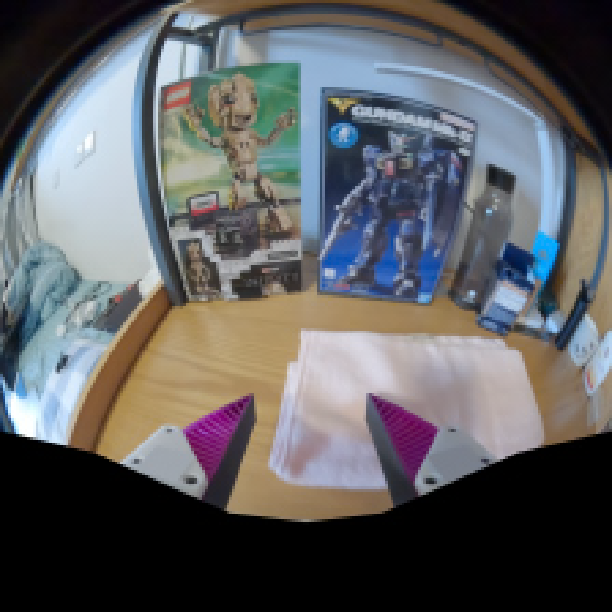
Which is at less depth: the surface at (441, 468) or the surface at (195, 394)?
The surface at (441, 468).
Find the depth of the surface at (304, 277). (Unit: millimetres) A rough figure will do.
422 mm.
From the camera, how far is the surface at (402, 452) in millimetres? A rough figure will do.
84 mm.
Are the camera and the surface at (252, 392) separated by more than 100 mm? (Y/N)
Y.
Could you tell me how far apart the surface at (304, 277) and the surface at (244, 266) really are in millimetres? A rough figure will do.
118 mm.
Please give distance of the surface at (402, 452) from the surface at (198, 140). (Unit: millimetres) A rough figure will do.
360 mm.
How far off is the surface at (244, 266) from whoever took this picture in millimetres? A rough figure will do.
345 mm.
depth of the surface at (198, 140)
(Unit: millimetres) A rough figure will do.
227 mm.
